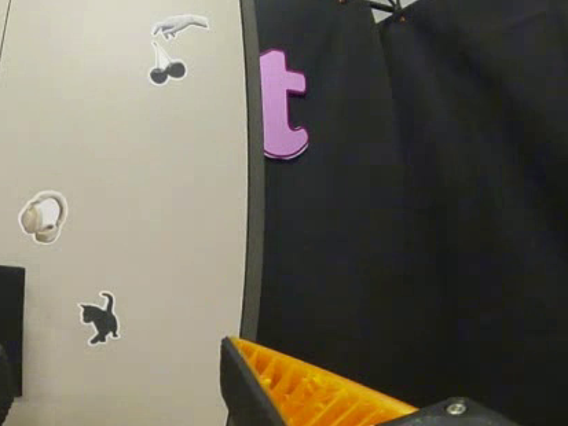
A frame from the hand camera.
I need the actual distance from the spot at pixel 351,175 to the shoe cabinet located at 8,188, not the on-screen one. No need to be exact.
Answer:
79 cm
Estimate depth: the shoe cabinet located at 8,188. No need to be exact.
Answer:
31 cm
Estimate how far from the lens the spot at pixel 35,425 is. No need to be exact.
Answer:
31 cm
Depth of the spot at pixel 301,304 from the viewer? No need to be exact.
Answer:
92 cm
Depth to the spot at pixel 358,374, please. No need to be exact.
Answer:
96 cm
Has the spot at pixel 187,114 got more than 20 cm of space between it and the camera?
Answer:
yes
